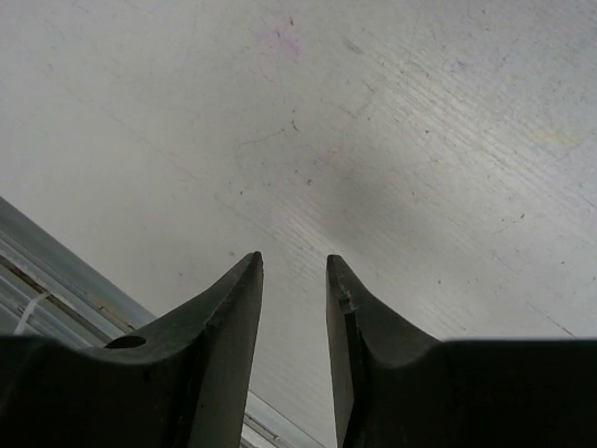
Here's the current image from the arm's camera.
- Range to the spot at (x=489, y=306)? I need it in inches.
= 9.8
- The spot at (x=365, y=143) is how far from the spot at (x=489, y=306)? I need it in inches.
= 4.7
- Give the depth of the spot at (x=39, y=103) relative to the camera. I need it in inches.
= 10.8
